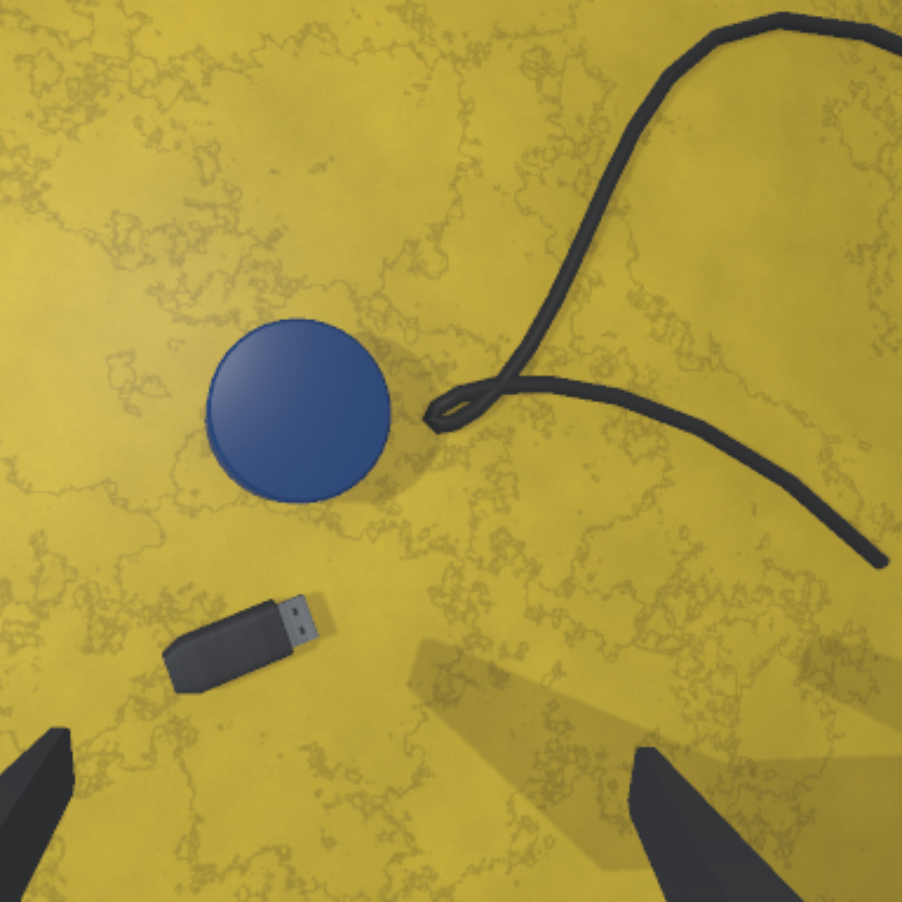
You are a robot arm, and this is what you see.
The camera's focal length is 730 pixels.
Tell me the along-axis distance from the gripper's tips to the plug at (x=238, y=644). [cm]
8.0 cm

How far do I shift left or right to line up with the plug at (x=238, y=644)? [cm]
left 3.5 cm

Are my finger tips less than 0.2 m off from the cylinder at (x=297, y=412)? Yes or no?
yes

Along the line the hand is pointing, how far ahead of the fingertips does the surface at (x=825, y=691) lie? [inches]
5.0 in

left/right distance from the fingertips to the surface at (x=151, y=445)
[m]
left 0.064 m

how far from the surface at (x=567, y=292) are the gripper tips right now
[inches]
7.2 in

